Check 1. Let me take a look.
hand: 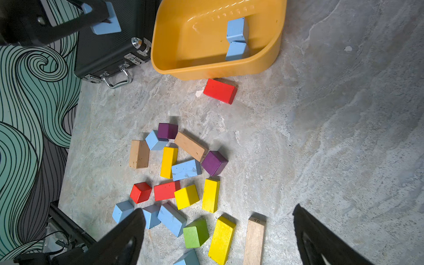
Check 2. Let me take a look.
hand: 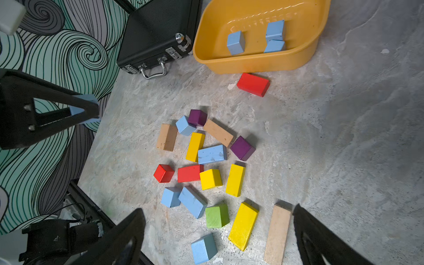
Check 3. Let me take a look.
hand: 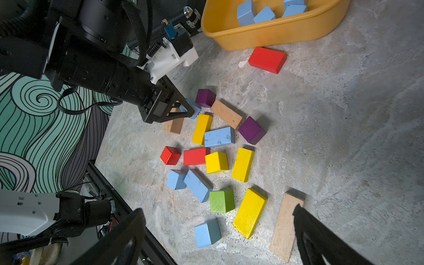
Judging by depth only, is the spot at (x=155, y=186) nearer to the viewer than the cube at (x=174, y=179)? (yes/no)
no

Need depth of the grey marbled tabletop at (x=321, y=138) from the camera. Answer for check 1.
20.8 centimeters

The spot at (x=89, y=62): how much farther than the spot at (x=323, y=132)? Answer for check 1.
21.6 centimeters

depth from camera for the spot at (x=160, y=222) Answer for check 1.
31.9 centimeters

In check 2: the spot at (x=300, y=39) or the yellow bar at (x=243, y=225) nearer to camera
the yellow bar at (x=243, y=225)

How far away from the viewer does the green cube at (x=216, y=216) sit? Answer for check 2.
25.6 centimeters

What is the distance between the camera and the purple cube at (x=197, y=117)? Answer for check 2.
32.9 centimeters

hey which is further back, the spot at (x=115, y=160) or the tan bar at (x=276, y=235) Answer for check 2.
the spot at (x=115, y=160)

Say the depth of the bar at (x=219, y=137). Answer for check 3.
28.2 centimeters

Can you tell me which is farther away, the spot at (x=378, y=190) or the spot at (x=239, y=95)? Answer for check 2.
the spot at (x=239, y=95)

